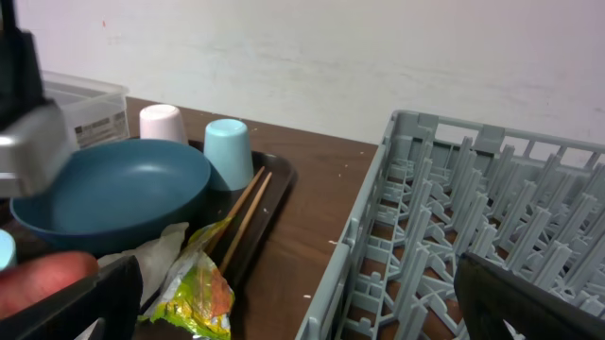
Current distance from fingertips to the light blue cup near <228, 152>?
~331 millimeters

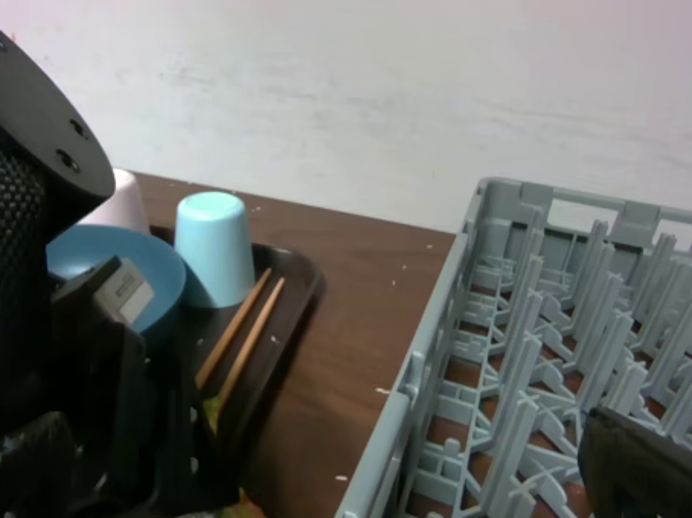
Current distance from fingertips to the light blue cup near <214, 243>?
~330 millimeters

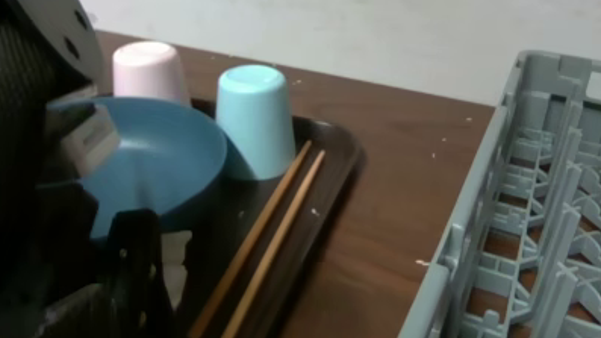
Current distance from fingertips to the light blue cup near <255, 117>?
~331 millimeters

